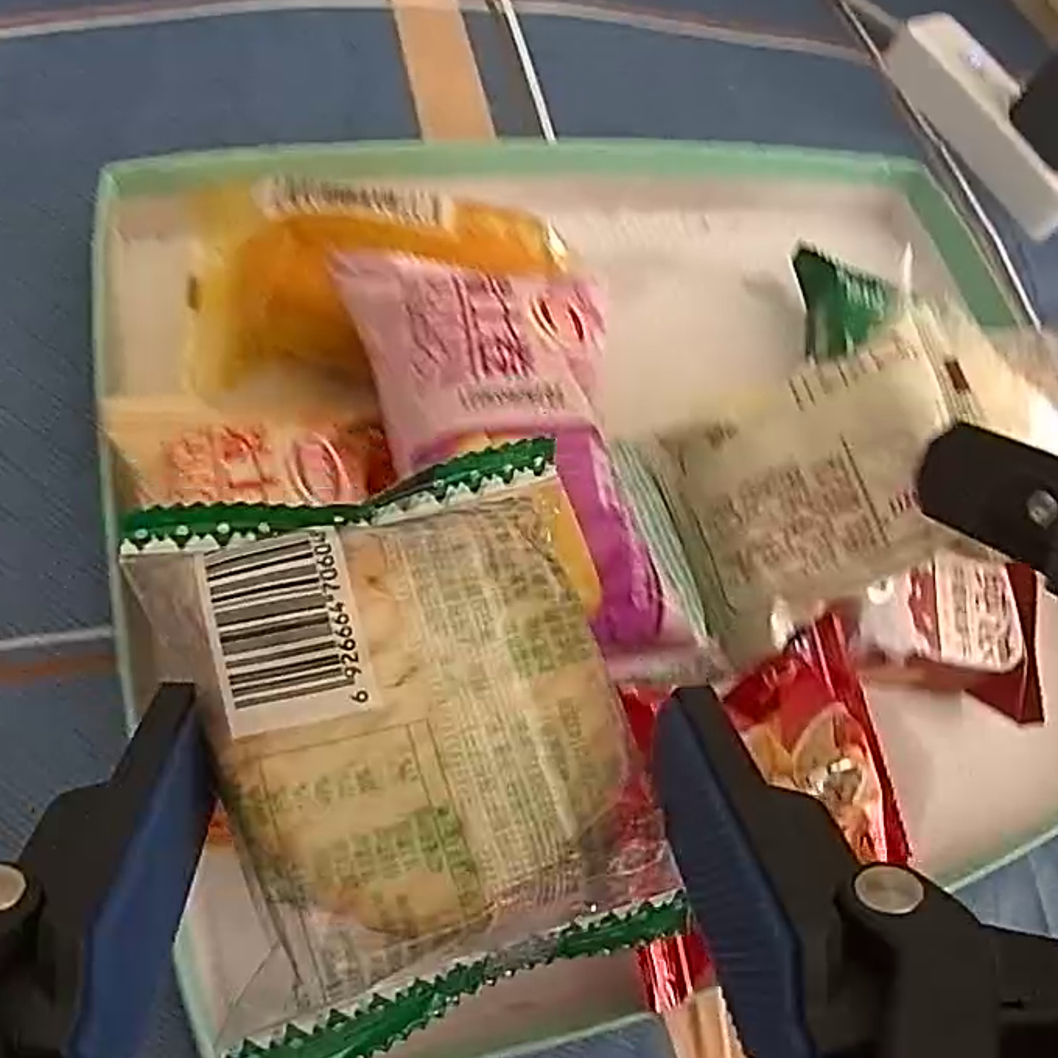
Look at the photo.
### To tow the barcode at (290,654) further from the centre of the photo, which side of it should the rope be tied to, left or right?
Left

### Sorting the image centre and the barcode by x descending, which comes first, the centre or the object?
The centre

